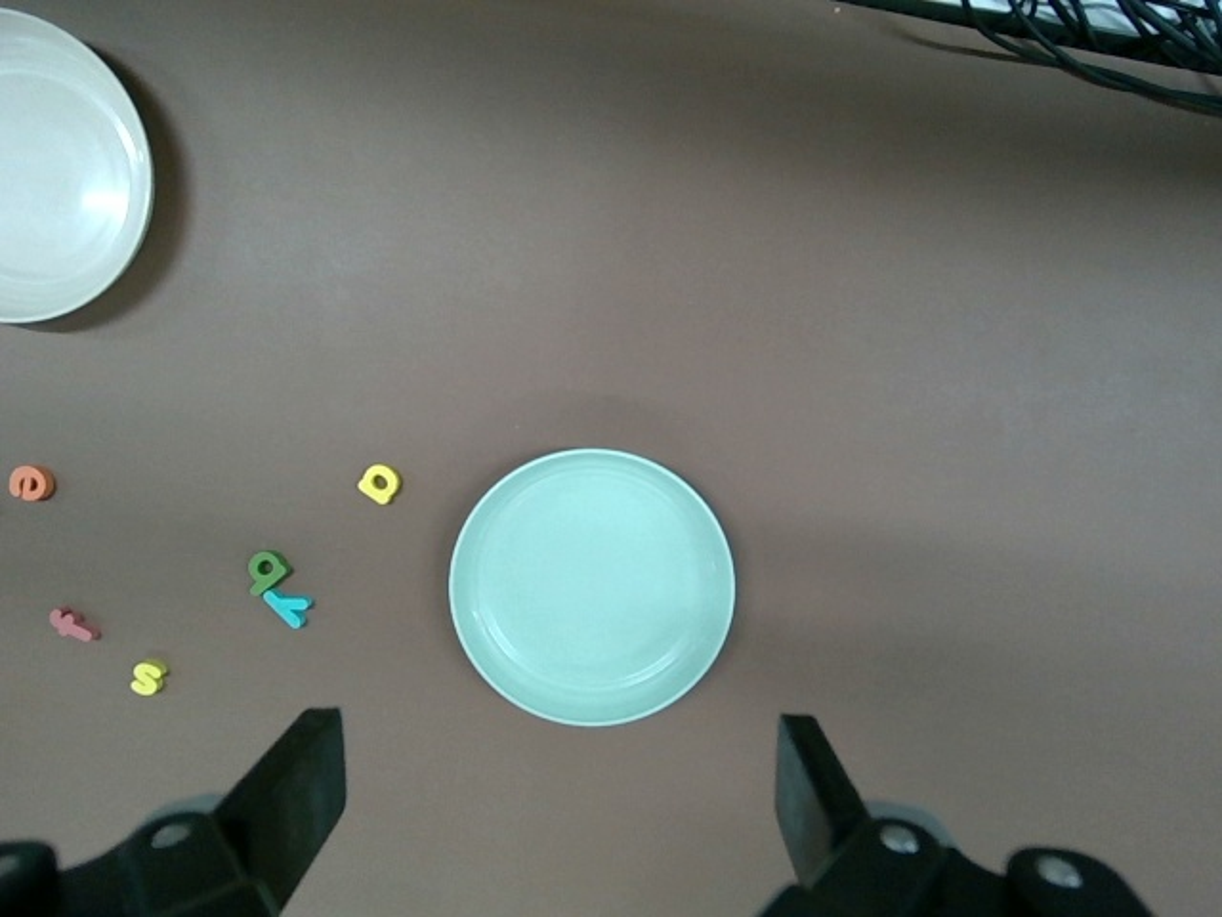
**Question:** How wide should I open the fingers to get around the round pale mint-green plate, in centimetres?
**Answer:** 20 cm

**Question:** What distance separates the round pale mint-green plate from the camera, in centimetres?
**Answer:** 54 cm

